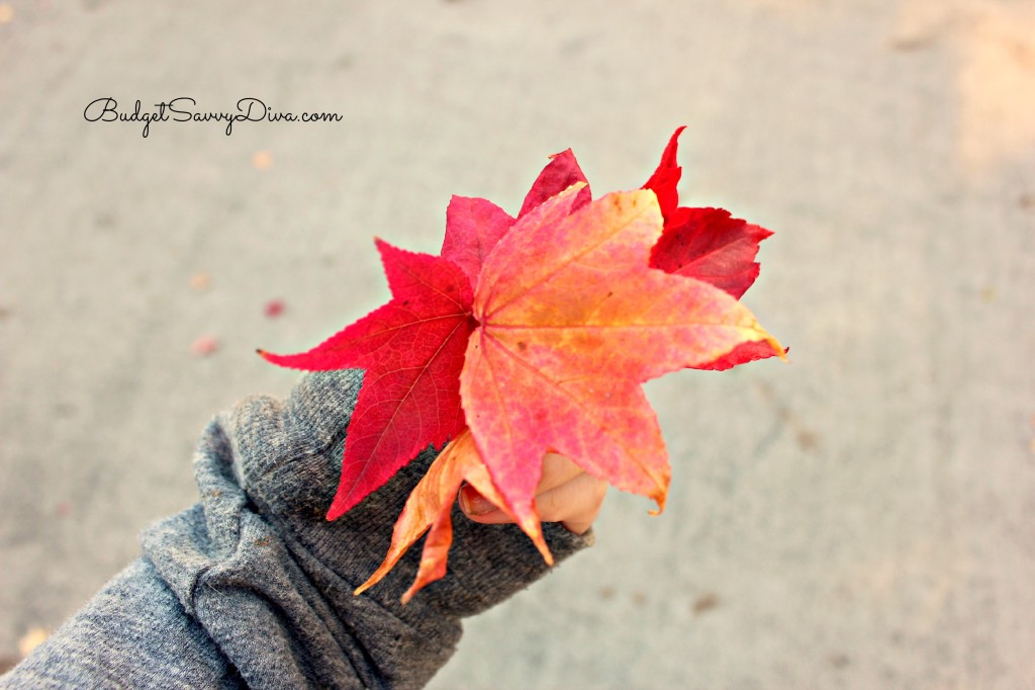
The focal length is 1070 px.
**Question:** I'd like the distance from the camera to the yellow-orange leaf at column 585, row 346.
**Answer:** roughly 0.466m

**Question:** Give the depth of the curled dry leaf at column 438, row 514 relative to the camera.
**Answer:** roughly 0.470m

**Question:** At what distance from the camera does pixel column 385, row 398 appear?
**Answer:** roughly 0.507m

**Question:** How far back from the lens is the bouquet of autumn leaves at column 537, row 347?
**Answer:** roughly 0.475m

